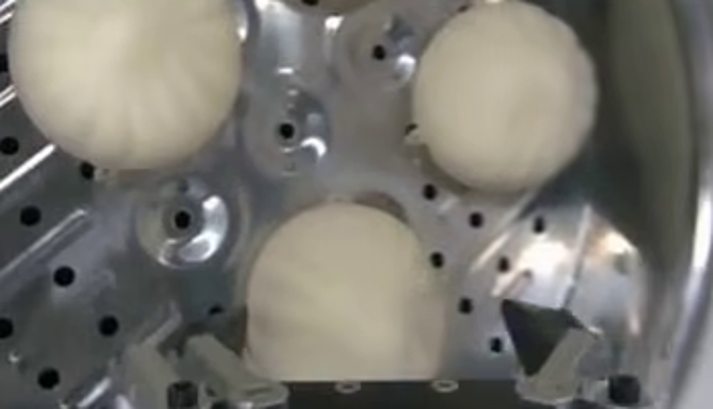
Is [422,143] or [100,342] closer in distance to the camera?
[100,342]

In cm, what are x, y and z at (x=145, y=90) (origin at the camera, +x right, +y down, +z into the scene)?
(-6.2, -3.4, 19.6)

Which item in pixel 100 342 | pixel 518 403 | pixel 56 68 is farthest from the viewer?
pixel 100 342

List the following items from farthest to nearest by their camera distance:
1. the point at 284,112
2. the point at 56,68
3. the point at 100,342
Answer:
the point at 284,112 → the point at 100,342 → the point at 56,68

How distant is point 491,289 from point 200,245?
121 mm

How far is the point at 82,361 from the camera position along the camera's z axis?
231mm

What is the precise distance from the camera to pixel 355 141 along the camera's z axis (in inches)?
10.56

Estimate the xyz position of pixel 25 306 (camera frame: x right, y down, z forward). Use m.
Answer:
(-0.111, 0.034, 0.225)

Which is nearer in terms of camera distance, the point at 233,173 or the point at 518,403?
the point at 518,403

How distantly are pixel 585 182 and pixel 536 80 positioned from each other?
6.1cm

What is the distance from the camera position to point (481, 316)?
28.2 cm

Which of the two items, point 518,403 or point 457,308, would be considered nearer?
point 518,403

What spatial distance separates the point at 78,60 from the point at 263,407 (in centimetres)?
11.2

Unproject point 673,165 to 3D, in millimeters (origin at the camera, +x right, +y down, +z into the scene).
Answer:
(118, -15, 250)

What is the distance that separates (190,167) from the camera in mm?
246

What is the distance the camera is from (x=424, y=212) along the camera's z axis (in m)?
0.277

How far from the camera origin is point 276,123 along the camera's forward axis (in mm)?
258

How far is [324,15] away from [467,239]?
10.8 cm

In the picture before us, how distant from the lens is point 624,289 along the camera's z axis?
26.5 centimetres

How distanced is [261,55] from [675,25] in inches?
6.08

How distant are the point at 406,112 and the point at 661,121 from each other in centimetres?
9.7

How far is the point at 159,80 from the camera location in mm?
197

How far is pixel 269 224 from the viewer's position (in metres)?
0.255
